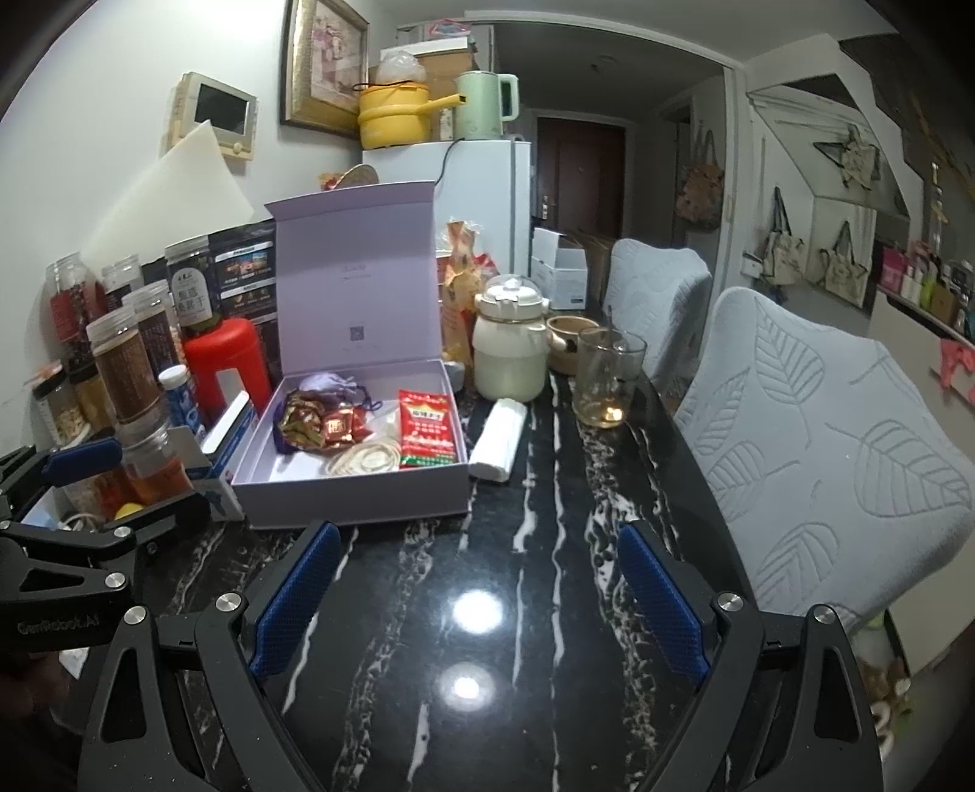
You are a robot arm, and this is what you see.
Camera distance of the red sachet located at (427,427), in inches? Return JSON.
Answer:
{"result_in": 14.9}
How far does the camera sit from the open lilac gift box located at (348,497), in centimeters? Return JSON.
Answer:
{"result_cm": 30.8}
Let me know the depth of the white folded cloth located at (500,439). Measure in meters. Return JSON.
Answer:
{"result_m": 0.405}
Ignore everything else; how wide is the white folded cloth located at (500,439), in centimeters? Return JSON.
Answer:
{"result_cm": 4.3}
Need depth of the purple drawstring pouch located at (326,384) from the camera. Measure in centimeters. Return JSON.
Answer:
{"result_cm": 42.5}
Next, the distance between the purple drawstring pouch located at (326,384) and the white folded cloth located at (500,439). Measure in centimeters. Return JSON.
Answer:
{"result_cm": 21.7}
